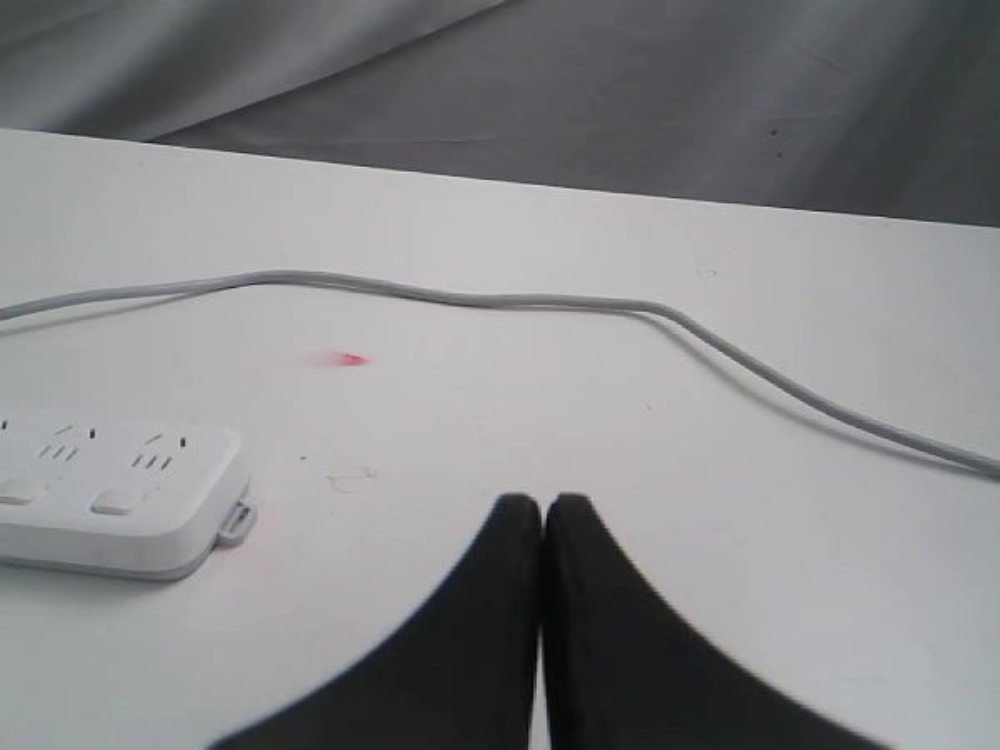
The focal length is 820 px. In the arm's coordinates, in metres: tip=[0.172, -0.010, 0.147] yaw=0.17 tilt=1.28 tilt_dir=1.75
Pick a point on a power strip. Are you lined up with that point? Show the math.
Power strip: pixel (109, 499)
Where the gripper would land if lowered straight down: below the image
Gap right in the image ≈ -0.170 m
Gap up in the image ≈ 0.159 m
Image right, in the arm's axes = (cos(yaw), sin(yaw)) = (cos(0.17), sin(0.17)) = (0.986, 0.169)
Image up, in the arm's axes = (-sin(yaw), cos(yaw)) = (-0.169, 0.986)
Move = gap right × image right + gap up × image up = -0.170 × (0.986, 0.169) + 0.159 × (-0.169, 0.986) = (-0.194, 0.128) m
Target = tip + move = (0.172, -0.010) + (-0.194, 0.128) = (-0.022, 0.118) m
Distance to move = √((-0.194)² + 0.128²) = 0.232 m
Lined up (within 0.02 m)? 0.232 ≥ 0.02, so no
